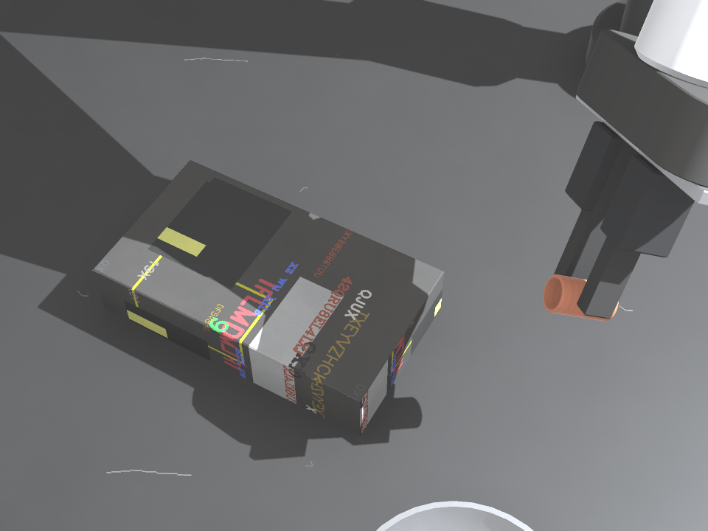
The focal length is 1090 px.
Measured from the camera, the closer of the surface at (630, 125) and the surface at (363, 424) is the surface at (630, 125).
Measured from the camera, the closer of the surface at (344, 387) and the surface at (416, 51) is the surface at (344, 387).
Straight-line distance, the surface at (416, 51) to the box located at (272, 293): 26 cm.
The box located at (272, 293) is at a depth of 61 cm.
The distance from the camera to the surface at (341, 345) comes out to 59 cm.
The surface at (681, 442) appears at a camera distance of 60 cm.
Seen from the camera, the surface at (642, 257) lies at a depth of 68 cm.
